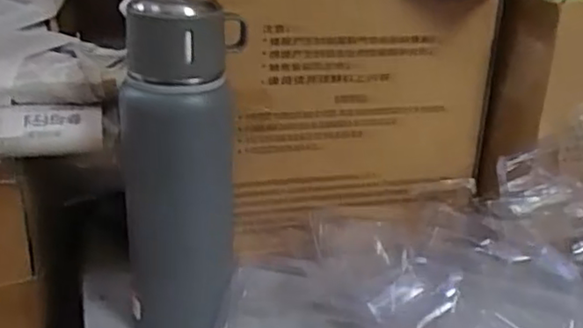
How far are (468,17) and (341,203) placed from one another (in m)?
0.216

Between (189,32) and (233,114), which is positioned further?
(233,114)

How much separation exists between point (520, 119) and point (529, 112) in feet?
0.039

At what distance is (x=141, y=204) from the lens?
0.566 meters

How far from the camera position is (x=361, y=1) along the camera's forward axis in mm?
595

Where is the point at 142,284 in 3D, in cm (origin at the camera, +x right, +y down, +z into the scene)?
(-13.0, 10.5, 60.3)

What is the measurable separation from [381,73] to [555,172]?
0.195 meters

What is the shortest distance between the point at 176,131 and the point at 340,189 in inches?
8.37

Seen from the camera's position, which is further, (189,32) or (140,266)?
(140,266)

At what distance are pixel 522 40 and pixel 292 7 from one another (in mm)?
223

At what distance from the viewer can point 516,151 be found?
0.620m

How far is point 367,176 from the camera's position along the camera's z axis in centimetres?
66.6

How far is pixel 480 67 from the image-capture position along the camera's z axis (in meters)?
0.638

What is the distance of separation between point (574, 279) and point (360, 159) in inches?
8.76

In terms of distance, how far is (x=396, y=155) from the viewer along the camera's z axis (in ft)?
2.172

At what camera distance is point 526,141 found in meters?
0.613

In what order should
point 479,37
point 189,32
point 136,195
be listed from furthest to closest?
point 479,37 > point 136,195 > point 189,32

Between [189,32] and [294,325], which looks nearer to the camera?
[189,32]

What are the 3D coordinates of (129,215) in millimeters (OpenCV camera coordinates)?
(-135, 43, 574)

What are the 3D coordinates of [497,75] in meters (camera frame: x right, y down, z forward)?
(0.199, -0.086, 0.645)

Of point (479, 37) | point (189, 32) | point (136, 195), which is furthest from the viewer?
point (479, 37)

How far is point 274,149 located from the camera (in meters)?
0.632

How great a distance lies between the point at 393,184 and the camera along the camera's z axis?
0.674 metres
